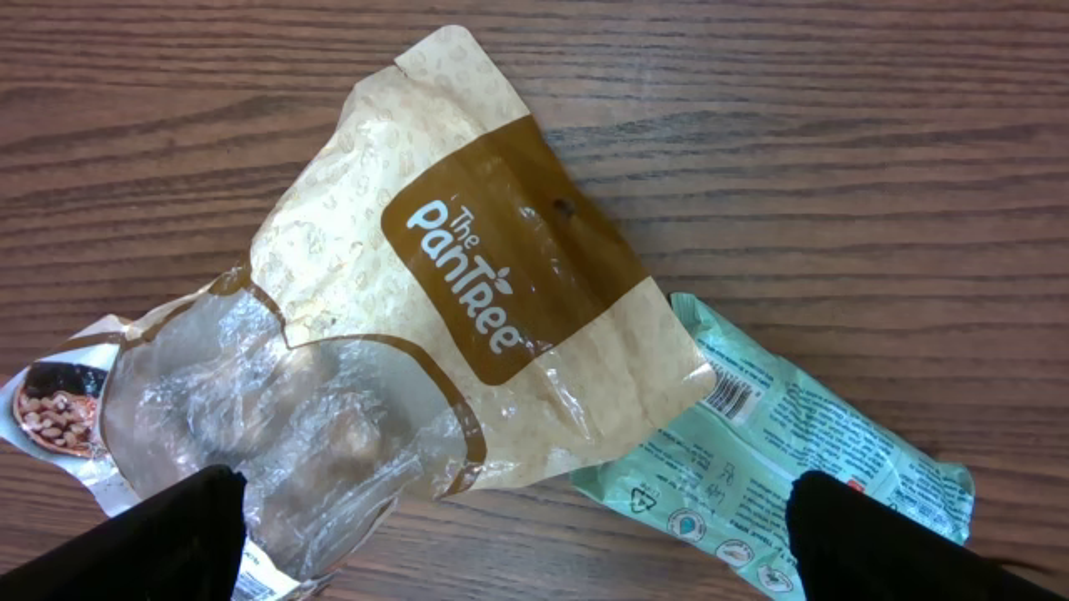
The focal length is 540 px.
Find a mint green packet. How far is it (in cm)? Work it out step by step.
Position in the image: (785, 451)
Opposite edges: (734, 569), (833, 393)
Size in the image = sqrt((833 - 734)^2 + (569 - 393)^2) = 202 px
True size: about 7.0 cm
Distance from the camera = focal length * true size / size in the image = 540 * 7.0 / 202 = 18.7 cm
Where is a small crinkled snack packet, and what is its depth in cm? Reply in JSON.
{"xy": [60, 409], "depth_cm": 19.6}
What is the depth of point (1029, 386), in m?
0.191
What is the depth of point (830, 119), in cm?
18.4
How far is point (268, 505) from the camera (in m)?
0.185
